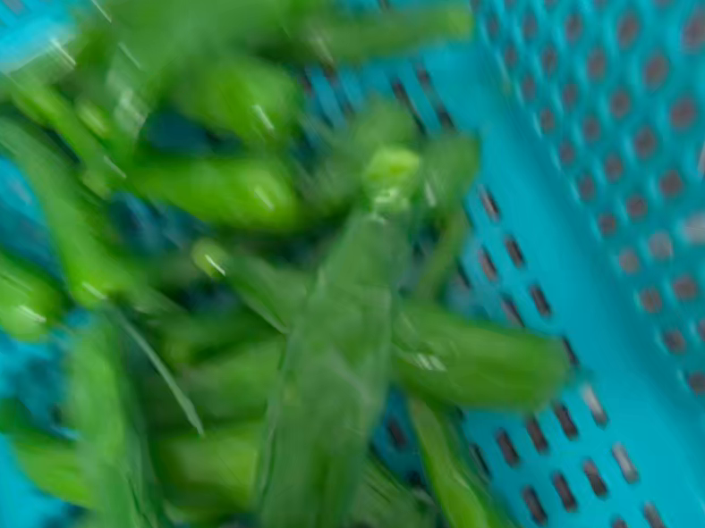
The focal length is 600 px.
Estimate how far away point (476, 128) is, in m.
0.20
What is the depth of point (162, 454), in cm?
16.3
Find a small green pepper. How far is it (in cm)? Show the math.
Pixel: (242, 98)
Opposite edges: (187, 74), (301, 122)
Size in the image = √((301 - 187)² + (122 - 74)²) = 124 px
Actual size ≈ 3.8 cm
Depth = focal length · actual size / size in the image = 600 · 3.8 / 124 = 18.4 cm
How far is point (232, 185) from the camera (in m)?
0.17
